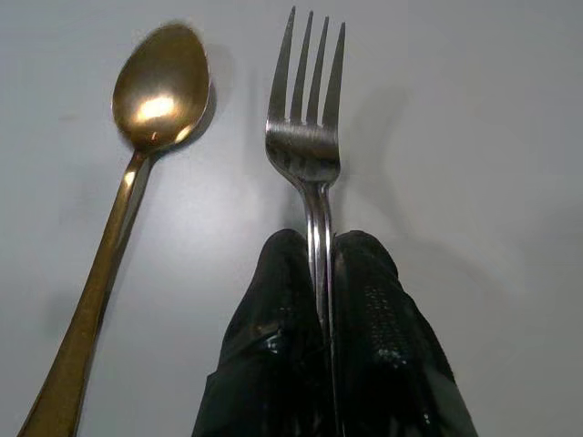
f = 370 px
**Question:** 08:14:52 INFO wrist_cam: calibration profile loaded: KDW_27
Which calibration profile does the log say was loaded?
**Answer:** The log says the calibration profile KDW_27 was loaded.

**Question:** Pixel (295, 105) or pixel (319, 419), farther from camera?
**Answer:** For pixel (295, 105) versus pixel (319, 419), the deeper object is pixel (295, 105).

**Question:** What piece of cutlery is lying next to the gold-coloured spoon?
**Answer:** A silver fork

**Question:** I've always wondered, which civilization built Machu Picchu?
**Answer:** Machu Picchu was built by the Inca.

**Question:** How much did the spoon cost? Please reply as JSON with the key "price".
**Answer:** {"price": "can't tell from the photo"}

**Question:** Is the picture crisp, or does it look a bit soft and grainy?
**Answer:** A bit soft and grainy

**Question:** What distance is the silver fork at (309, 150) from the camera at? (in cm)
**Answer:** From the viewpoint of this photo, the silver fork at (309, 150) is 11 centimeters away.

